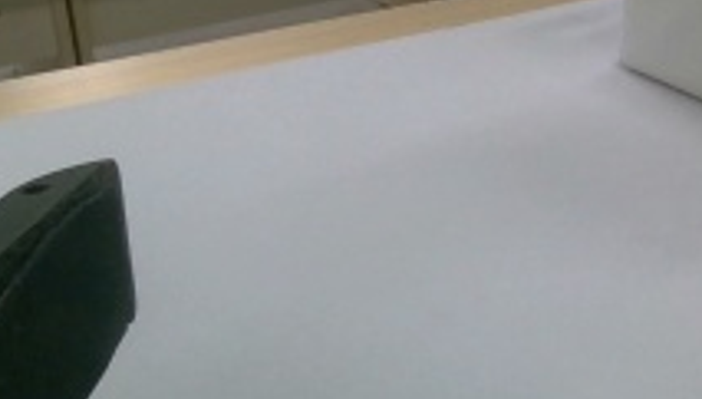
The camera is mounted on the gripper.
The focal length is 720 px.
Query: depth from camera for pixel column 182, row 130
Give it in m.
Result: 0.377 m
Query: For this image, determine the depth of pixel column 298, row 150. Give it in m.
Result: 0.365 m
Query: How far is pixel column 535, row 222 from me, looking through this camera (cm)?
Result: 32.1 cm
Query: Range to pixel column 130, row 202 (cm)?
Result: 32.5 cm
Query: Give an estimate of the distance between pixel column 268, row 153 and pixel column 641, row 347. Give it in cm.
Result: 19.5 cm
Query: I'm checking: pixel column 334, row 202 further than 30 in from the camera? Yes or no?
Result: No
